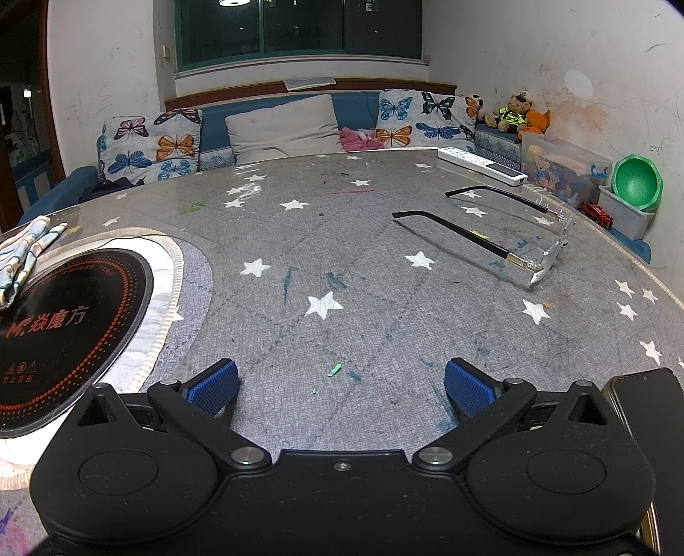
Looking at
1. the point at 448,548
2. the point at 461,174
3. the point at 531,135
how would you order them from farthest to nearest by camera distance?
the point at 531,135 → the point at 461,174 → the point at 448,548

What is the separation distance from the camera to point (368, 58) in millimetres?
2066

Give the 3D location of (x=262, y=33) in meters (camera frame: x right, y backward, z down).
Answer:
(-0.623, -1.848, -1.954)

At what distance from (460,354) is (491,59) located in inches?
87.24

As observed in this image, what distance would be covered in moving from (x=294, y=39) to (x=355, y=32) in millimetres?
502

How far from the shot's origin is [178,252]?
10.16 inches

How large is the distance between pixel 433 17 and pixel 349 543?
2.993 m

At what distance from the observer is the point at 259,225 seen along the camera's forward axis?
29.1cm

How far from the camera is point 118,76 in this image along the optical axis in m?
1.233

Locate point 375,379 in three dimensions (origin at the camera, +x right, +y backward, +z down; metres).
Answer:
(0.016, -0.153, 0.045)

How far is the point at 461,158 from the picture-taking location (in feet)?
1.488

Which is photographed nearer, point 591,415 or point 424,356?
point 591,415

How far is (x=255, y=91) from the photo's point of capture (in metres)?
1.661

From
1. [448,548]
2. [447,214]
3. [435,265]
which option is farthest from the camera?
[447,214]

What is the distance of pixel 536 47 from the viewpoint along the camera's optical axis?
115.1 cm

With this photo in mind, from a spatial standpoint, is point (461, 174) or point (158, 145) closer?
point (461, 174)

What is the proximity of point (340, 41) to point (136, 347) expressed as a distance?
2768 millimetres

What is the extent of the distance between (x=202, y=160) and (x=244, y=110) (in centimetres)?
35.8

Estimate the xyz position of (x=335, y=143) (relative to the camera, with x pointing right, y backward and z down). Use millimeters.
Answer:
(-42, -1580, -756)

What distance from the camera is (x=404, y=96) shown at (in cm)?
160.5

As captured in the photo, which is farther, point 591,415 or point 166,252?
point 166,252

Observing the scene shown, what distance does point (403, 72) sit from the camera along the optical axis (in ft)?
7.162

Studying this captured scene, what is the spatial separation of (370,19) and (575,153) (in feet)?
6.555
